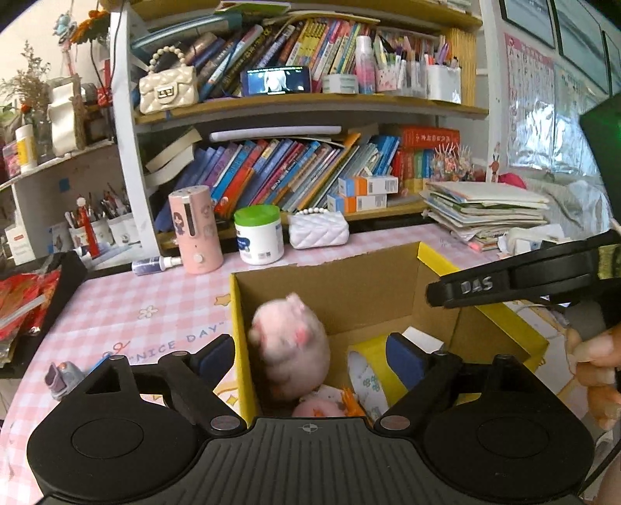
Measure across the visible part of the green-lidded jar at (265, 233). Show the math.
Real size ≈ 8.9 cm
Endpoints: (237, 237), (282, 232)
Size in pixels = √((282 - 237)² + (237 - 232)²) = 45 px
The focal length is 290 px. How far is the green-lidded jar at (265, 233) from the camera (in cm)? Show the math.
Depth = focal length · real size / size in pixels = 290 · 8.9 / 45 = 57.4 cm
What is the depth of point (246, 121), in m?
0.619
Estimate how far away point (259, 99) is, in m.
0.525
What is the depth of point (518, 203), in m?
0.534
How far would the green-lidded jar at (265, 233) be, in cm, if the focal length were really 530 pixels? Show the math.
Depth = focal length · real size / size in pixels = 530 · 8.9 / 45 = 104.8 cm
